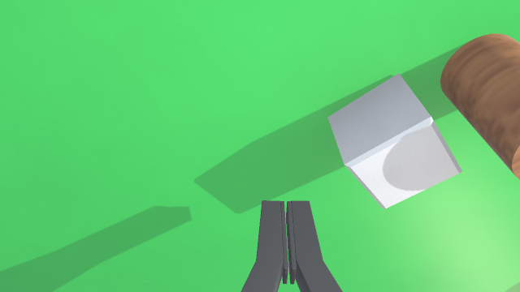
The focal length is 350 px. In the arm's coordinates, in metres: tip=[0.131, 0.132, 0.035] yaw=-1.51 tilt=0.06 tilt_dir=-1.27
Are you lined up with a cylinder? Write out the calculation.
Cylinder: at (488, 92)
Spot straight below the gripper: (278, 163)
Error right in the picture ≈ 0.062 m
Error up in the picture ≈ 0.051 m
Picture right, in the arm's axes = (cos(yaw), sin(yaw)) = (cos(-1.51), sin(-1.51)) = (0.061, -0.998)
Picture up, in the arm's axes = (-sin(yaw), cos(yaw)) = (0.998, 0.061)
Move = error right × picture right + error up × picture up = 0.062 × (0.061, -0.998) + 0.051 × (0.998, 0.061) = (0.055, -0.059) m
New position = tip + move = (0.131, 0.132) + (0.055, -0.059) = (0.186, 0.073) m
Distance to move = √(0.055² + (-0.059)²) = 0.081 m
Lined up (within 0.02 m)? 0.081 ≥ 0.02, so no
